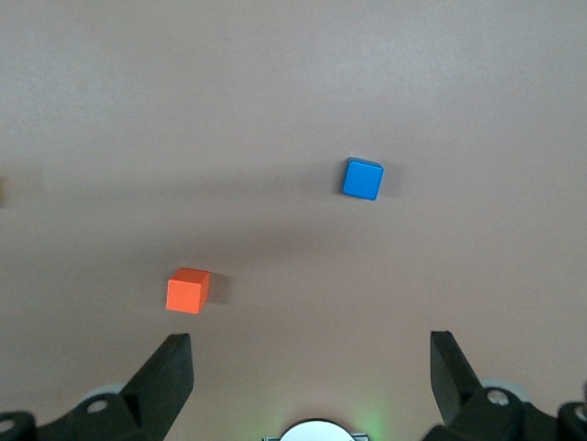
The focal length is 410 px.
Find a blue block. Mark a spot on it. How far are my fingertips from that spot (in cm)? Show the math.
Where the fingertips would meet: pixel (311, 338), depth ≈ 16.4 cm
Blue block: pixel (364, 173), depth ≈ 57.9 cm
Forward = object depth − fingertip depth = 57.9 − 16.4 = 41.5 cm
Right of the fingertips ≈ 4.8 cm
Down from the fingertips ≈ -8.4 cm
Distance = √(forward² + right² + down²) = √(41.5² + 4.8² + (-8.4)²) = 42.6 cm
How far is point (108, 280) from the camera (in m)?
0.65
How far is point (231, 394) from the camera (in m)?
0.70
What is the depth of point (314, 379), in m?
0.69
